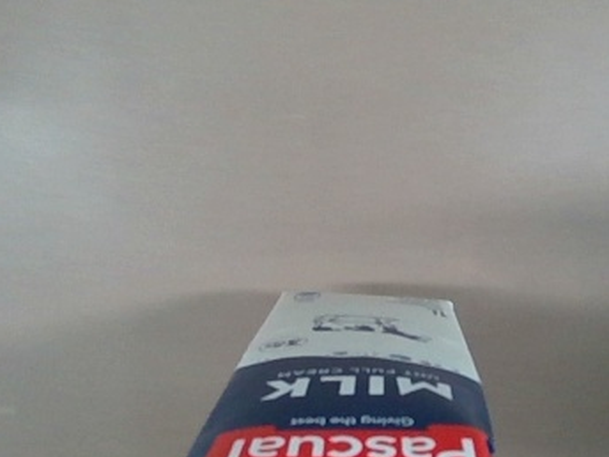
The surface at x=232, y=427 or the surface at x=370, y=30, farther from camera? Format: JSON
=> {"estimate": "surface at x=370, y=30"}
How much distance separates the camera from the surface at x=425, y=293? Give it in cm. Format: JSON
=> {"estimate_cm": 36.5}
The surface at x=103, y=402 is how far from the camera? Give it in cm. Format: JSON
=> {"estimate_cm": 37.0}
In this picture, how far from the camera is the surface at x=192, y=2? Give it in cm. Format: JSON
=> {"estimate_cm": 35.6}
